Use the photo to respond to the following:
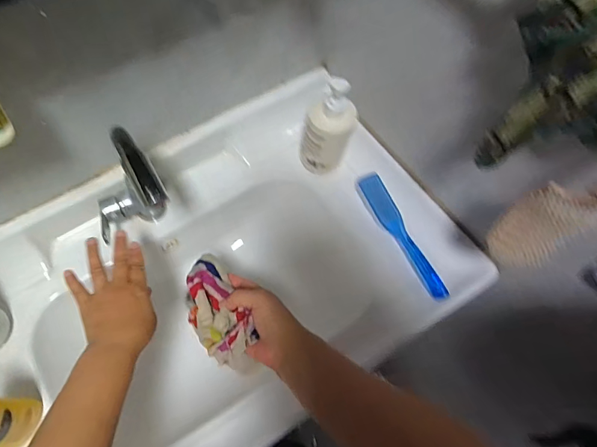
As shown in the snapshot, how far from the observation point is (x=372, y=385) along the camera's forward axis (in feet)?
1.241

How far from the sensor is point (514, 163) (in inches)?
21.49

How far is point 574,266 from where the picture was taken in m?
0.543

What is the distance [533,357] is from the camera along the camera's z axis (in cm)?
78.2

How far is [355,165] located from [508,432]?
2.081 feet

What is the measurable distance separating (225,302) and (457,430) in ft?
0.843

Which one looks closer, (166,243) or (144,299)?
(144,299)

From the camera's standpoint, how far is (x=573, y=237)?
1.491 ft

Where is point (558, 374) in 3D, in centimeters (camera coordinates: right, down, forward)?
(45.6, 27.1, 74.5)

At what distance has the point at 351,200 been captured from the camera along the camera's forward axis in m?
0.715

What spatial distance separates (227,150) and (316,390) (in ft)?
1.519

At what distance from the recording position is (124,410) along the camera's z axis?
22.10 inches

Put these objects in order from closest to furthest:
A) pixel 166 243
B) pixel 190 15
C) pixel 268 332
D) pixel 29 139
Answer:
pixel 268 332 < pixel 29 139 < pixel 190 15 < pixel 166 243

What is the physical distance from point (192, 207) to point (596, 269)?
0.588 meters

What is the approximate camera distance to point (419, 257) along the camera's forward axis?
0.655 metres

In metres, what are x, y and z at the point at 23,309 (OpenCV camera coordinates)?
(-0.450, 0.140, 0.570)

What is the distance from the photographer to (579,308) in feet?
1.905

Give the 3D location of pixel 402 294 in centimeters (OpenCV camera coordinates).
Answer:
(16.7, 11.9, 66.2)

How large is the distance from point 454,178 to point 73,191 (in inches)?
24.09

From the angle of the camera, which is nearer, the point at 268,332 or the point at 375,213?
the point at 268,332

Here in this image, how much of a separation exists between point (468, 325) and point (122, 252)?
0.753 meters

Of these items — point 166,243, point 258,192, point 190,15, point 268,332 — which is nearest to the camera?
point 268,332
